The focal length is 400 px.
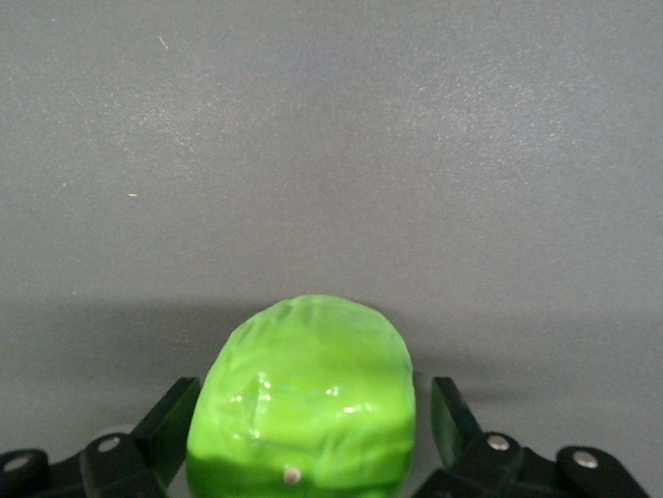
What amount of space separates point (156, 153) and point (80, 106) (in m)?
0.038

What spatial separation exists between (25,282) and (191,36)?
0.125 meters

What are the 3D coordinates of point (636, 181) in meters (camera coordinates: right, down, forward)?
(0.122, -0.028, 0.160)

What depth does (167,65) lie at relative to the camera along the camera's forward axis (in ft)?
0.535

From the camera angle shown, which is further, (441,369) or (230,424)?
(441,369)

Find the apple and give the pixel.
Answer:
(303,398)

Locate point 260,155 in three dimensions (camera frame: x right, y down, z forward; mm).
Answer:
(-30, -39, 163)

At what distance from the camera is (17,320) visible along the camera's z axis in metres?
0.170

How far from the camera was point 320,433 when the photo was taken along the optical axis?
0.105 meters

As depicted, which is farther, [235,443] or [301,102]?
[301,102]

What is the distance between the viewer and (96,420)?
17.1cm

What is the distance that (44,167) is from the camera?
0.546 feet

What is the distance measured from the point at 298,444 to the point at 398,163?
0.358ft

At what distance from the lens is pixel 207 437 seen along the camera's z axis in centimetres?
11.0

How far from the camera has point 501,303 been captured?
16.3cm

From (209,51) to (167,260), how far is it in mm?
88

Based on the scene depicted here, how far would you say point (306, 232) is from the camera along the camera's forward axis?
0.164 meters
